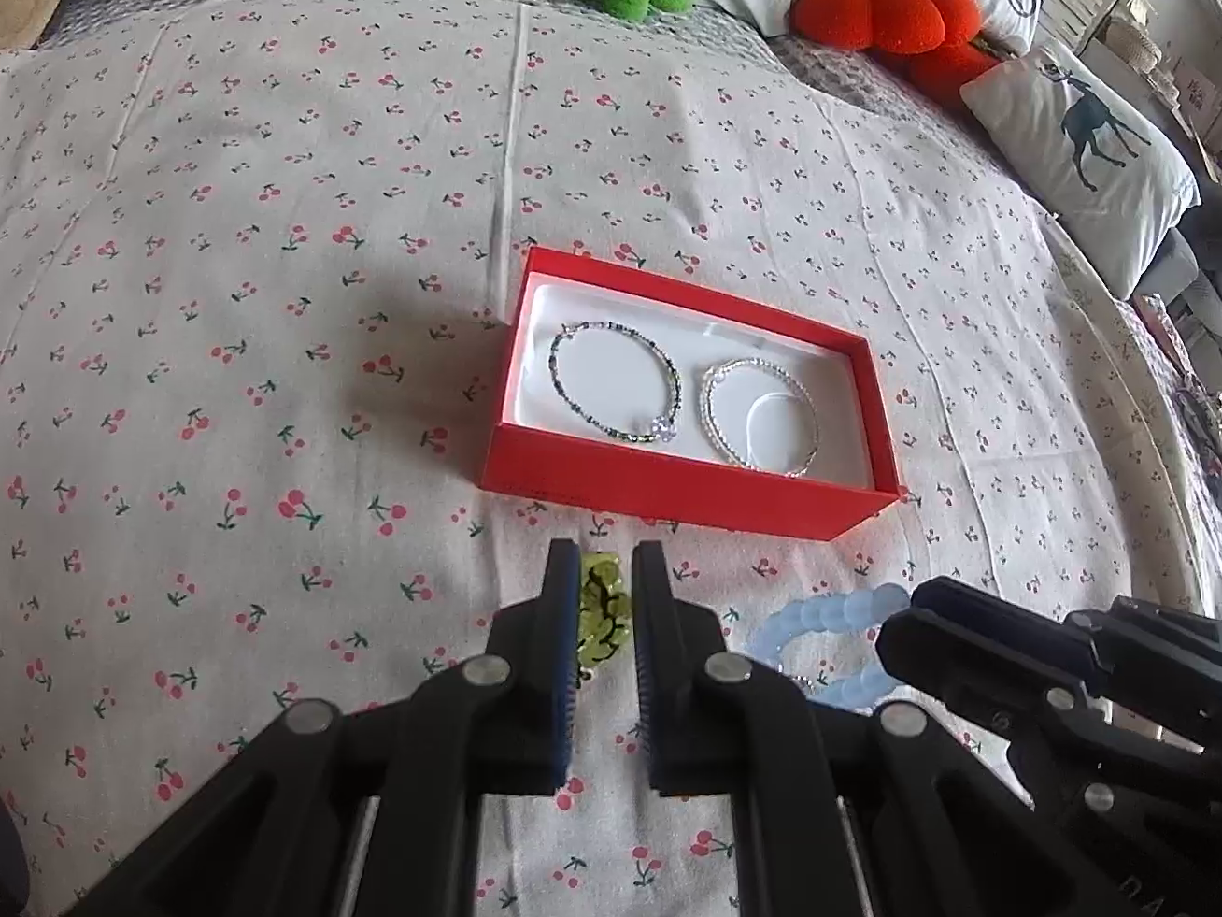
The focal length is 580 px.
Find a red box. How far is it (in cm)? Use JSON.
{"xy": [531, 462], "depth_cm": 21.9}
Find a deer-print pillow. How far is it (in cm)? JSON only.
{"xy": [1059, 158], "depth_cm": 57.8}
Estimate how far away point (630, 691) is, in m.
0.215
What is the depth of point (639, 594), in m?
0.103
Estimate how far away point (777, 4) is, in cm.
64.4
